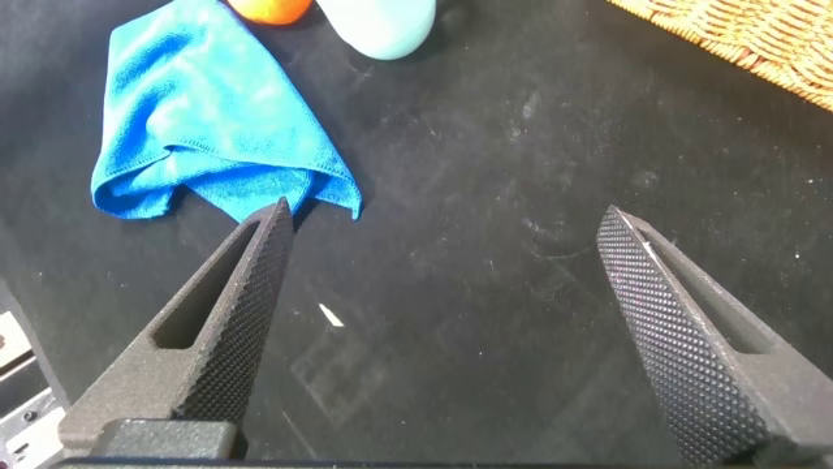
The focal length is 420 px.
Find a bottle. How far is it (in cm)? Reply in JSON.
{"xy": [383, 26], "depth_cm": 26.1}
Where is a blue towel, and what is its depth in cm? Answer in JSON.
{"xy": [212, 129], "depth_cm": 28.5}
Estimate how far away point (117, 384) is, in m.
0.072
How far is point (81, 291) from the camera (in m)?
0.330
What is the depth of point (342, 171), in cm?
27.2
